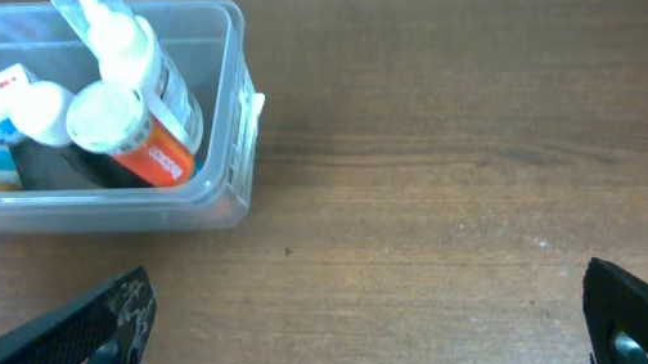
**the container at (4, 35) less than 20cm from the end effector fingertips**
no

